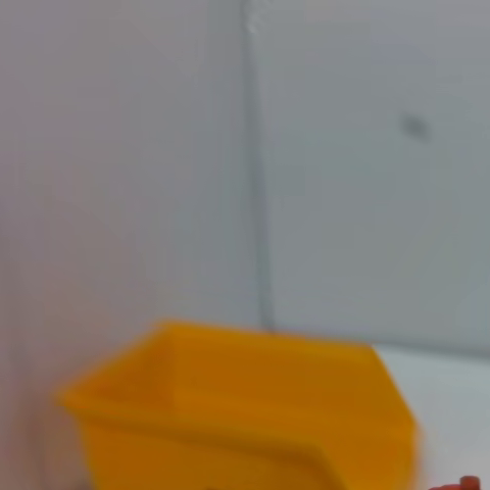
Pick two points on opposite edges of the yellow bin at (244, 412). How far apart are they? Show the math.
Real span ≈ 24.0 cm
Edge pixels: (65, 406), (407, 406)
Apparent span = 407 − 65 = 342 px
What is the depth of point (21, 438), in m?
0.46
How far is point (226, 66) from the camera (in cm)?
70.3
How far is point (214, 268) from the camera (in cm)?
70.9
